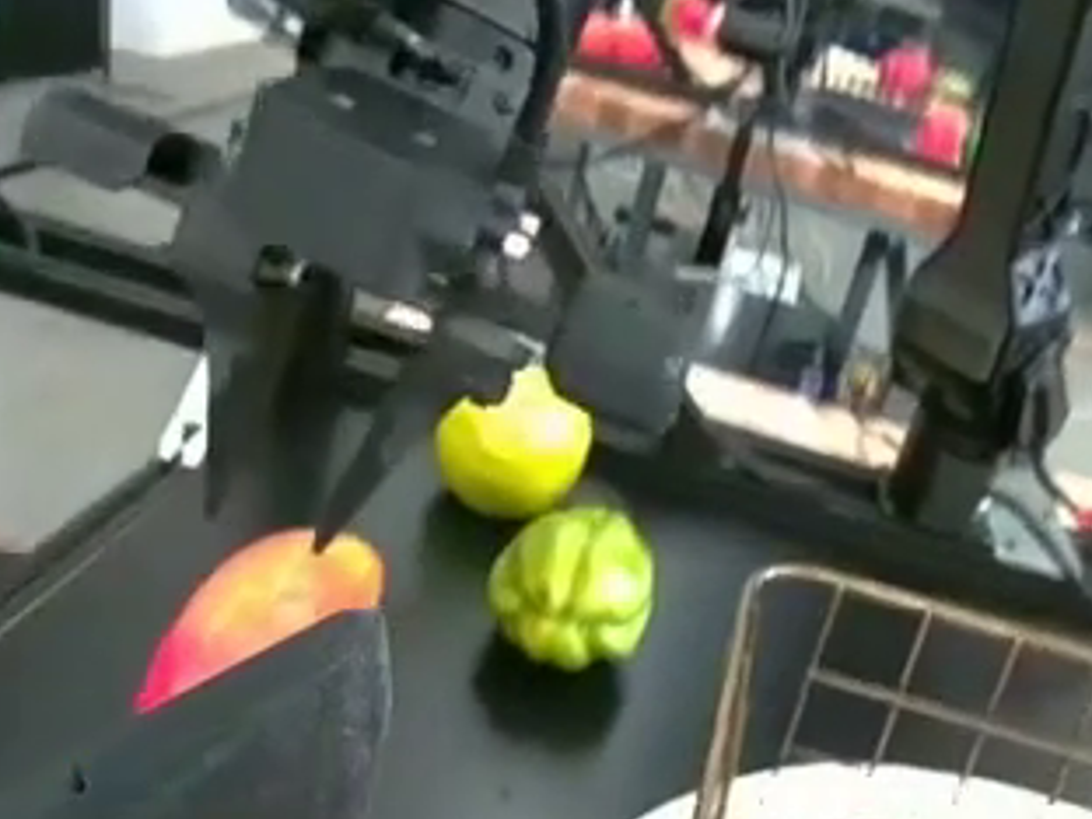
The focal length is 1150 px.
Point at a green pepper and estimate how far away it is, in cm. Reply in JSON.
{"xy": [575, 586], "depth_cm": 44.0}
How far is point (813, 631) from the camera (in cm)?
54.5
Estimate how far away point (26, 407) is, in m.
1.958
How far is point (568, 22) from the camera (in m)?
0.306
